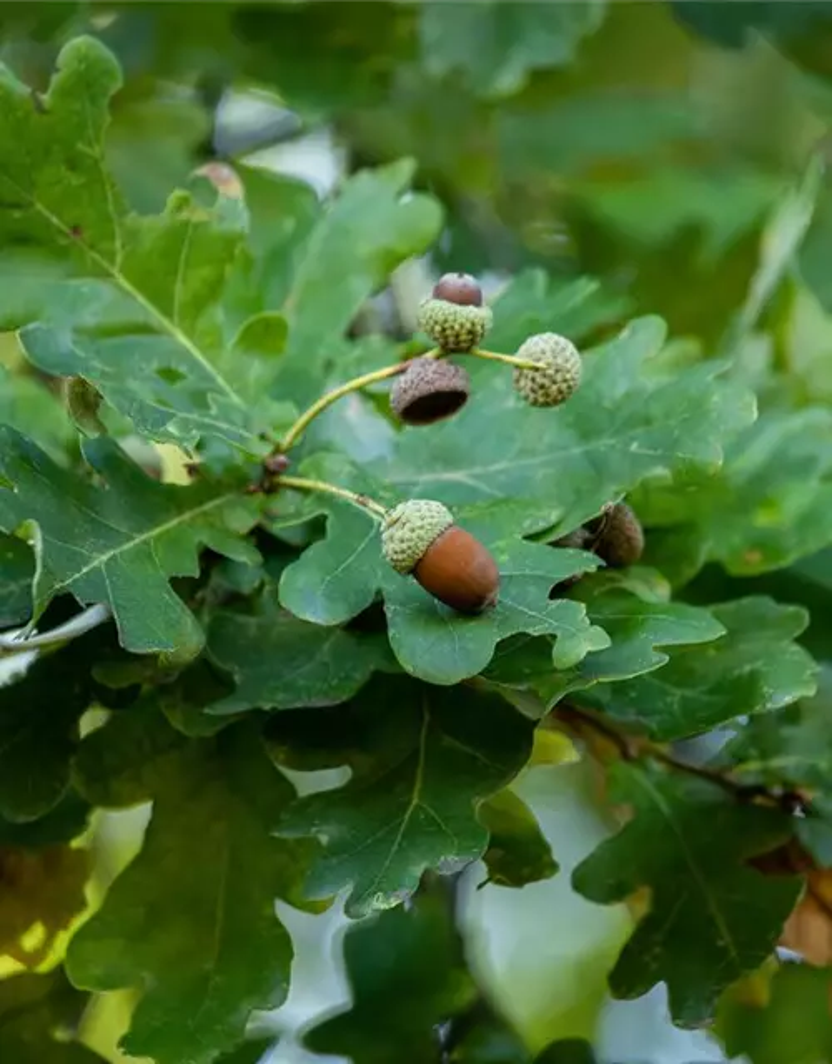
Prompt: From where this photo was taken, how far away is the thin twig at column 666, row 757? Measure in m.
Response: 0.589 m

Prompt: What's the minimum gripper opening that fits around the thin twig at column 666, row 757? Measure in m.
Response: 0.004 m

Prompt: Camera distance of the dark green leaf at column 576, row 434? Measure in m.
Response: 0.540 m

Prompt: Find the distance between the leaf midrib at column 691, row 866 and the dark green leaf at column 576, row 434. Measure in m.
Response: 0.113 m

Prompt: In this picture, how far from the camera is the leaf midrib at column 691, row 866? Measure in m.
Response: 0.560 m

